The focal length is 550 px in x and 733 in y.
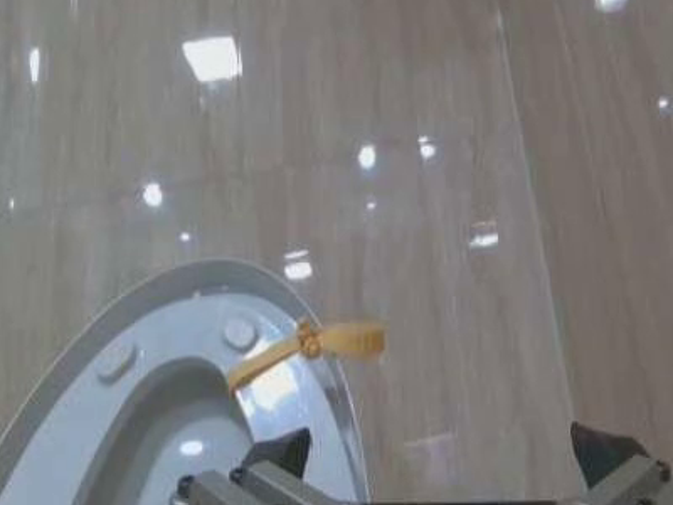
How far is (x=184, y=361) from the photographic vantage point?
1.794ft

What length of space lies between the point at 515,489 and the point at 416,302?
252 millimetres

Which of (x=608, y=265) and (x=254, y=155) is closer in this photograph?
(x=608, y=265)

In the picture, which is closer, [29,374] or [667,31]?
[667,31]

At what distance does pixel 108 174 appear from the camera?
97.2 centimetres

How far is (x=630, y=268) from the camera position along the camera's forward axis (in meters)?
0.526

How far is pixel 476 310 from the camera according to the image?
82.0 centimetres

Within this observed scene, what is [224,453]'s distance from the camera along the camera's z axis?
53.6cm

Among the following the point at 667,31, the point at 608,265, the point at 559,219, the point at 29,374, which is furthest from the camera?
the point at 29,374

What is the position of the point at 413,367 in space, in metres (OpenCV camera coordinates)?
(0.116, 0.129, 0.809)

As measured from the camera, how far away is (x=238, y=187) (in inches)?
36.72

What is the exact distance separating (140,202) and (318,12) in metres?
0.395

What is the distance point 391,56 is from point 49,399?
2.174ft

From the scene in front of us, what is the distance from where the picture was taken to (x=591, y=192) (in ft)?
2.013

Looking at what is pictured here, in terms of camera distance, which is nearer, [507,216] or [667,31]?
[667,31]

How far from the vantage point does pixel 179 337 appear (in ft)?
1.834

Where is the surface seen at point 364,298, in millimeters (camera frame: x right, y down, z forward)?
(45, 53, 848)

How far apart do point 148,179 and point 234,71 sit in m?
0.201

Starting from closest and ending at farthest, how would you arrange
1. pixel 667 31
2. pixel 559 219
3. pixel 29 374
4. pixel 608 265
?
pixel 667 31 → pixel 608 265 → pixel 559 219 → pixel 29 374

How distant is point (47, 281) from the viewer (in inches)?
36.09

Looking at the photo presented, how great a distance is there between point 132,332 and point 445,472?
1.433 feet

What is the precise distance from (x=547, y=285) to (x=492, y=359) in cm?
12.7

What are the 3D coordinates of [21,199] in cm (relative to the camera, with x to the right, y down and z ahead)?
(-50.3, -6.3, 97.6)
